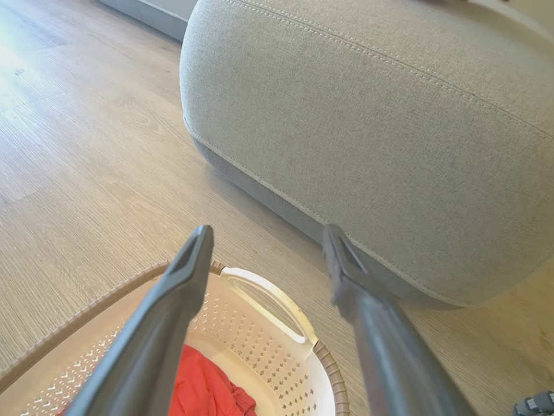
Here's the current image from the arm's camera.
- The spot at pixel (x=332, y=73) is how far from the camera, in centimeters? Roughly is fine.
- 30 cm
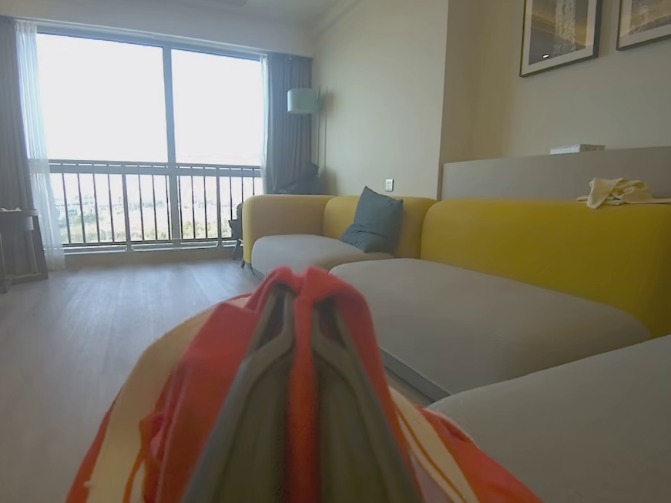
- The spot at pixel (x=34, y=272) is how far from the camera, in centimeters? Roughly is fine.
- 254 cm
